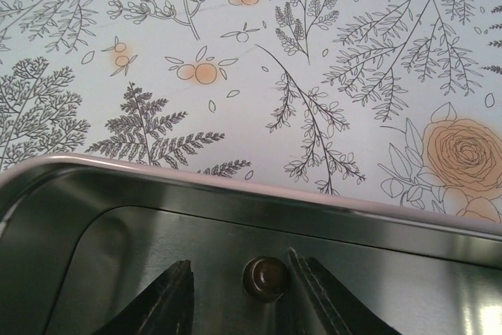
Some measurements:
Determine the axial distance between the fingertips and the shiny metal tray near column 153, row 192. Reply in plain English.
That'd be 10 mm.
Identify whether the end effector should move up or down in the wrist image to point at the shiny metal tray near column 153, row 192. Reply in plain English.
The answer is up.
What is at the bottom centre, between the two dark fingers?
It is a small, round, dark brown object with a shiny top.
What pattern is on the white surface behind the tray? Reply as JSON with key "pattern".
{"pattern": "botanical, with leaves and flowers"}
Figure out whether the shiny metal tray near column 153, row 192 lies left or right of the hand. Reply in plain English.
Left.
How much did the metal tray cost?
Can't tell from the photo.
